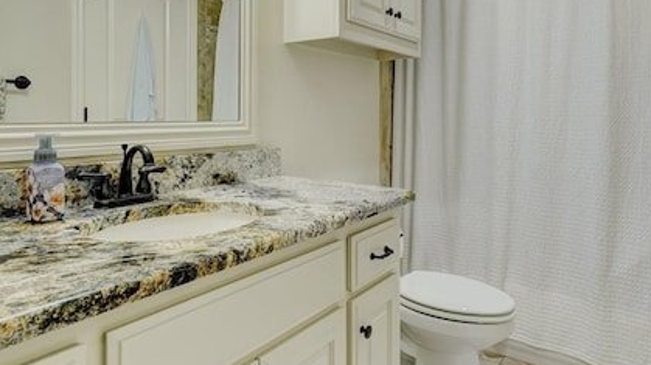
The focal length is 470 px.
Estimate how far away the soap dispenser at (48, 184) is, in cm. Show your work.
Opposite edges: (44, 134), (47, 222)
Physical size ≈ 17.3 cm
Size in pixels = √((47 - 44)² + (222 - 134)²) = 88 px
Depth = focal length × physical size / size in pixels = 470 × 17.3 / 88 = 92.4 cm
